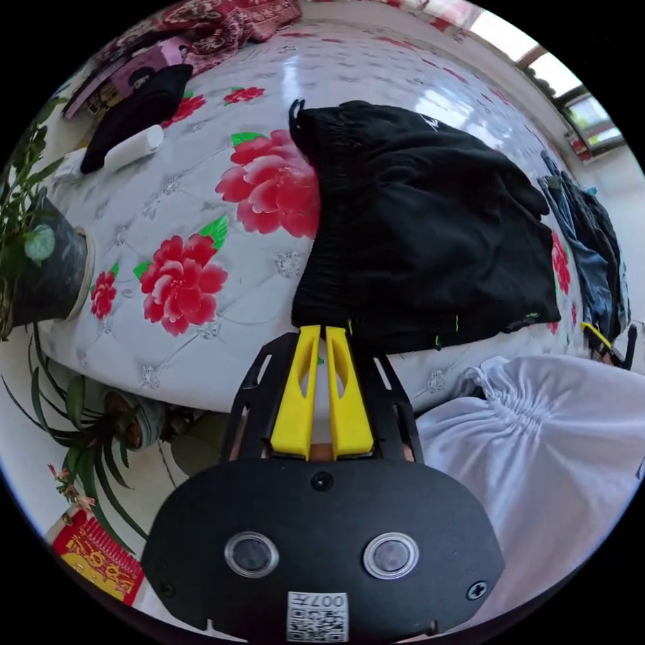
From the viewpoint of this photo, pixel [282, 261] is 8.3 inches away.
The front-to-back separation from pixel [343, 416] back to pixel [495, 357] is 6.4 inches.
Looking through the camera, pixel [186, 217] is about 7.8 inches away.
From where the picture was taken, pixel [292, 204] is about 8.3 inches away.
In this image, the depth of pixel [184, 273] is roughly 7.8 inches.
Pixel [244, 282] lies at roughly 8.1 inches from the camera.
Between pixel [495, 357] and pixel [343, 416], the distance is 12.2 inches.
